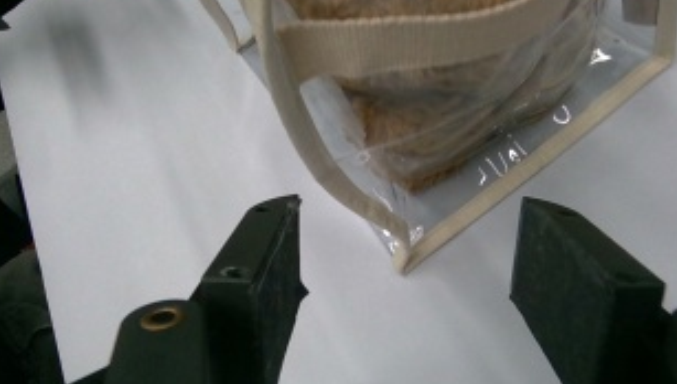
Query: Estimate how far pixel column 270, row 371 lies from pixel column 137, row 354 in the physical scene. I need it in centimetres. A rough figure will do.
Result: roughly 2 cm
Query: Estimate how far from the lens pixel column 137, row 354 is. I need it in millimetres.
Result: I'd say 61 mm.
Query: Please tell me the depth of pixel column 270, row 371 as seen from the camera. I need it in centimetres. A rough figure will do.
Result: It's roughly 8 cm from the lens.
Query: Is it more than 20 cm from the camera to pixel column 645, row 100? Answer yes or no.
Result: Yes.
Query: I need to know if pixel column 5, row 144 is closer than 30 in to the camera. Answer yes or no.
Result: No.
